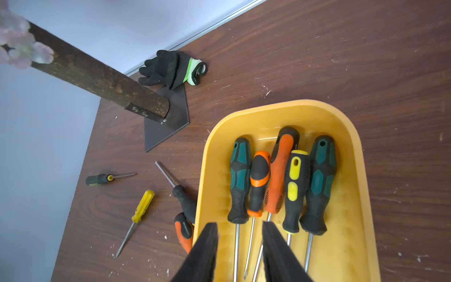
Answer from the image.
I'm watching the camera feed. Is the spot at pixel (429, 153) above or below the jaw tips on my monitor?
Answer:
above
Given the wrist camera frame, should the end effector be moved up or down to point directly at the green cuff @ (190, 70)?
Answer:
up
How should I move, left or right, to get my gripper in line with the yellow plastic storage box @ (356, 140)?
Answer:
right
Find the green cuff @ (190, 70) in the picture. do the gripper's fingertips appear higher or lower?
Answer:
lower
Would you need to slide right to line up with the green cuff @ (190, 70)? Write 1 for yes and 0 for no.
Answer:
0
